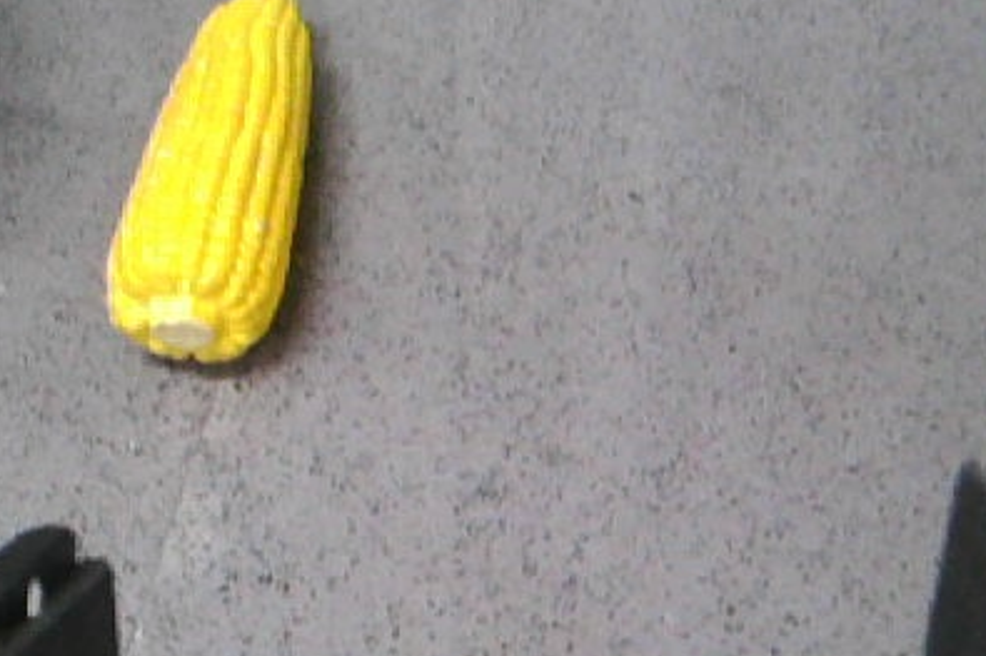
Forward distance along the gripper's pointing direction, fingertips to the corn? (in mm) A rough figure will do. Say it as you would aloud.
two hundred twenty-eight millimetres
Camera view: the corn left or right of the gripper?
left
